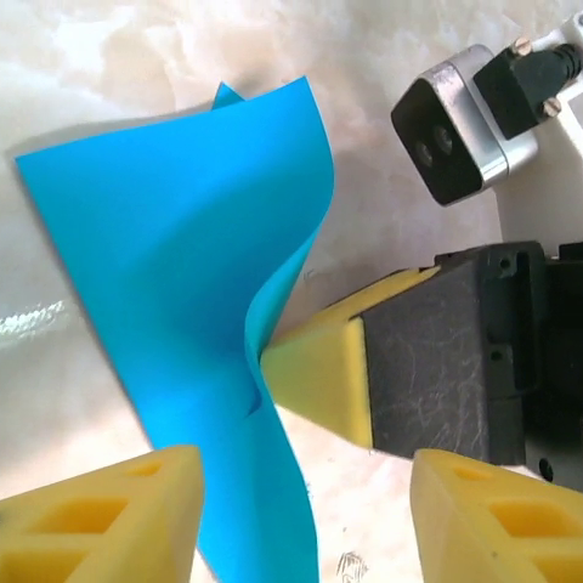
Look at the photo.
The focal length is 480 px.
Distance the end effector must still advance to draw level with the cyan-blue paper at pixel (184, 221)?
7.4 cm or so.
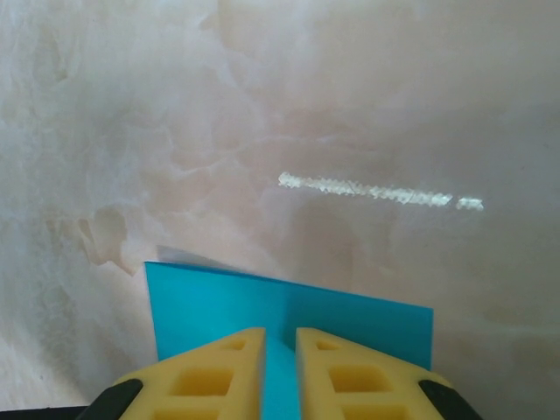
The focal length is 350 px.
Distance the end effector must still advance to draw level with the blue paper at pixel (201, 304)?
2.2 cm or so.
